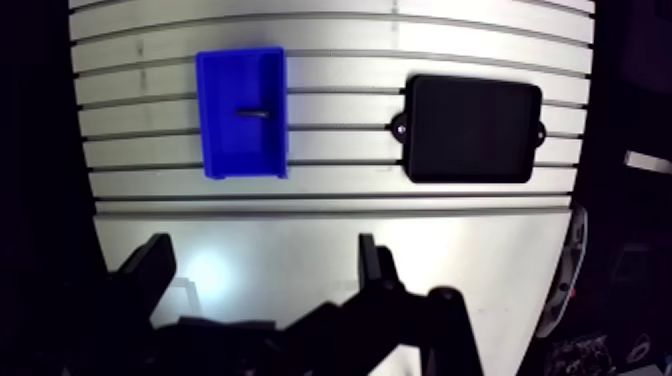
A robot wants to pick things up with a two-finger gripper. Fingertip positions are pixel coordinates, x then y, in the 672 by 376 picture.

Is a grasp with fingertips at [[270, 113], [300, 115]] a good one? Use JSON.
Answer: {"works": true}

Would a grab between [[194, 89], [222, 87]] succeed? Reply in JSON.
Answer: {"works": true}

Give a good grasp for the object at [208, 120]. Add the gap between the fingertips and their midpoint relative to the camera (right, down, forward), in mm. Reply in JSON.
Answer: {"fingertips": [[192, 119], [227, 114]], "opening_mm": 47, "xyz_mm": [-152, -101, 453]}

